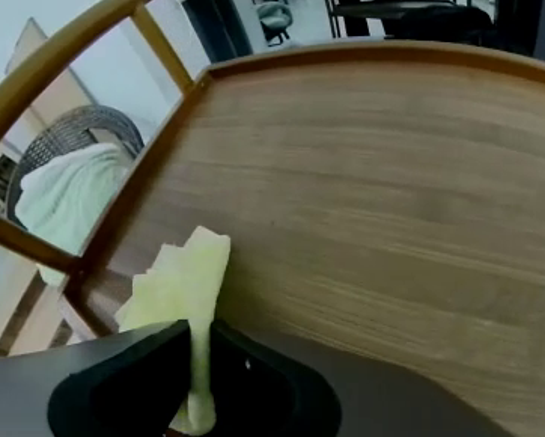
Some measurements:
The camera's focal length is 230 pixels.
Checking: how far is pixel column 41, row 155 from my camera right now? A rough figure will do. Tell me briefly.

Somewhere near 50 cm.

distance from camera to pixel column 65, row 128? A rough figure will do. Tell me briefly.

The camera is 51 cm from pixel column 65, row 128.

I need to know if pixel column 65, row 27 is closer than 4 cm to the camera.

no

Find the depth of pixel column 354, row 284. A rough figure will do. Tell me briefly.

I'd estimate 11 cm.

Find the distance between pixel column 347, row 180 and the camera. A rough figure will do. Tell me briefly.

About 13 cm.

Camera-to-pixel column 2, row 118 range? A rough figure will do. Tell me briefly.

Around 7 cm.

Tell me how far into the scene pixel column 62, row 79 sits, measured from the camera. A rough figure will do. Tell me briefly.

Maybe 49 cm.

